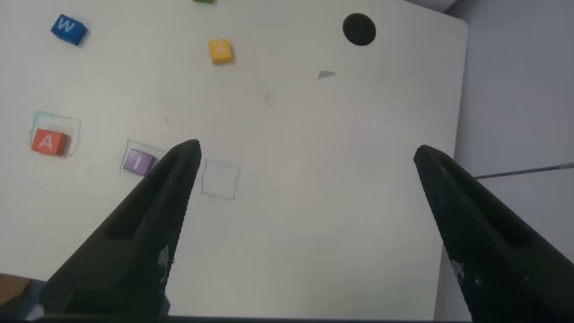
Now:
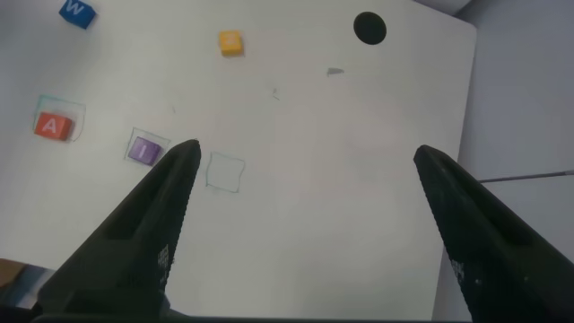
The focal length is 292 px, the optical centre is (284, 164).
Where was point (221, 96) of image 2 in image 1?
[214, 104]
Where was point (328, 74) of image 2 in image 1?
[319, 77]
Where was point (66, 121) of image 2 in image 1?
[62, 136]
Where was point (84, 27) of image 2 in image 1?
[76, 43]
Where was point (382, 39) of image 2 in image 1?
[372, 40]
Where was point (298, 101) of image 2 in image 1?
[290, 106]
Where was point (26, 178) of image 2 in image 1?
[24, 193]
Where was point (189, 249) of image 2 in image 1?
[187, 258]
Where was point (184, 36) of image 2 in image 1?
[174, 47]
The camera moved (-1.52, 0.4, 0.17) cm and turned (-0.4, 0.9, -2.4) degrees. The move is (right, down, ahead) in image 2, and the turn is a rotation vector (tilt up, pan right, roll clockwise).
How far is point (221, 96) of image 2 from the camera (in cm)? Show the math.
In image 1: (214, 104)
Lens distortion: small
Corrected for the turn = (214, 104) rotated by (0.4, -0.9, 2.4) degrees = (212, 99)
Disparity in x = 212 − 221 = -9 px, too small to triangulate
Estimated depth ≈ 42.8 cm
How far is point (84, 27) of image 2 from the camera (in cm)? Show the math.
In image 1: (76, 43)
Lens distortion: small
Corrected for the turn = (76, 43) rotated by (0.4, -0.9, 2.4) degrees = (74, 30)
Disparity in x = 74 − 84 = -10 px
Pixels from centre = 74 − 284 = -210 px
Depth = (focal length × move right − pixels from centre × move ahead) / disparity = (292 × (-1.52) − (-210) × 0.17) / (-10) = (-443.84 − (-35.7)) / (-10) = -408.14 / (-10) = 40.8 cm
